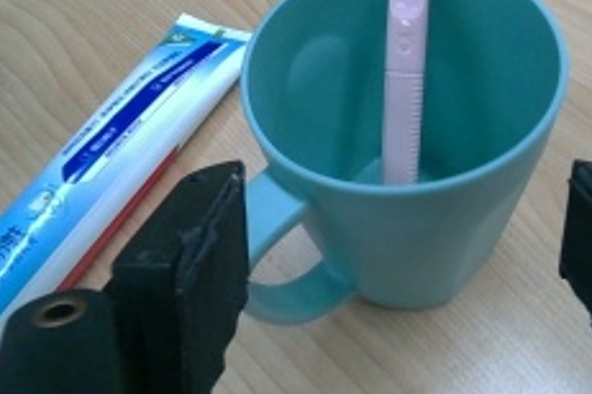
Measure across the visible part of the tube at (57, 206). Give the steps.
True span ≈ 3.5 cm
Edge pixels: (31, 183), (96, 242)
Apparent span = √((96 − 31)² + (242 − 183)²) = 88 px
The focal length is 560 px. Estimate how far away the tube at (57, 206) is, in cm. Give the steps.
Depth = focal length × true span / apparent span = 560 × 3.5 / 88 = 22.3 cm
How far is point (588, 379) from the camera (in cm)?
19.3
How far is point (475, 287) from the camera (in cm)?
21.5
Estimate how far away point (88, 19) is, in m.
0.33
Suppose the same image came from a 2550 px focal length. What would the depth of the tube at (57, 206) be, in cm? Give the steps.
Depth = focal length × true span / apparent span = 2550 × 3.5 / 88 = 101.4 cm
